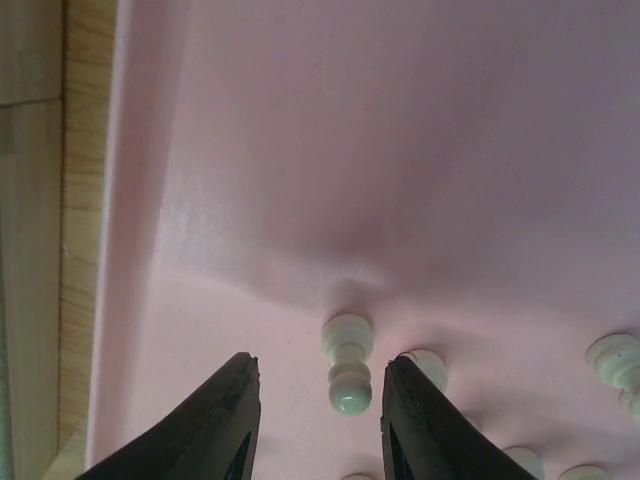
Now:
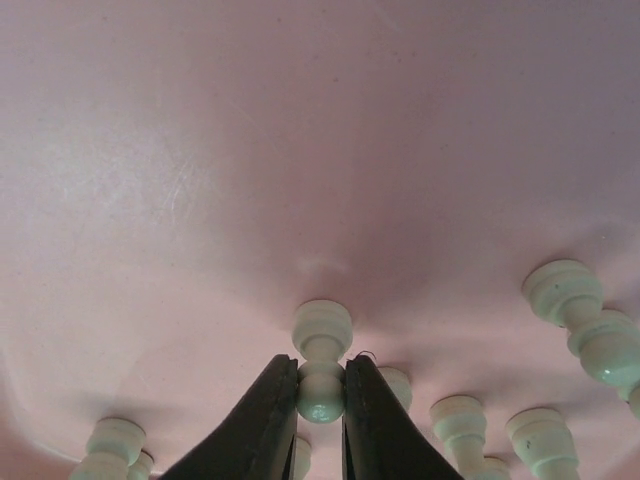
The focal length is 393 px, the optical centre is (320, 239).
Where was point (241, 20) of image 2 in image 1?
[418, 140]
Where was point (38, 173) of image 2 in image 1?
[229, 228]
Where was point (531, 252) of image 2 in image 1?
[597, 325]
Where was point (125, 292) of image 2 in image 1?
[261, 328]
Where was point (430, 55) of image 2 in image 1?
[545, 176]
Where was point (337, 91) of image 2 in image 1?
[474, 193]
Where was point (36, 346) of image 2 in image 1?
[166, 367]
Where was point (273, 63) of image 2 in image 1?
[432, 170]
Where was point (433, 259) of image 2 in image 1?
[519, 324]
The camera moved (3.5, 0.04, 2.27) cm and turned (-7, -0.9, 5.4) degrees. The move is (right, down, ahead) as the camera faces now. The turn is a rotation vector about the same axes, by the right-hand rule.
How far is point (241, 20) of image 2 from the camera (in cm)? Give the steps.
Match in image 1: (418, 140)
Lens distortion: small
Corrected for the turn = (418, 140) rotated by (7, 0.9, -5.4) degrees = (416, 77)
Disparity in x = 416 − 241 = 175 px
Pixels from centre = 416 − 320 = 96 px
Depth = (focal length × move right − pixels from centre × move ahead) ÷ disparity = (393 × 3.5 − 96 × 2.27) ÷ 175 = (1375.5 − 217.92) ÷ 175 = 1157.58 ÷ 175 = 6.6 cm
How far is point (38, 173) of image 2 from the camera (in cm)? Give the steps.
Match in image 1: (229, 228)
Lens distortion: small
Corrected for the turn = (229, 228) rotated by (7, 0.9, -5.4) degrees = (232, 188)
Disparity in x = 232 − 38 = 194 px
Pixels from centre = 232 − 320 = -88 px
Depth = (focal length × move right − pixels from centre × move ahead) ÷ disparity = (393 × 3.5 − (-88) × 2.27) ÷ 194 = (1375.5 − (-199.76)) ÷ 194 = 1575.26 ÷ 194 = 8.1 cm
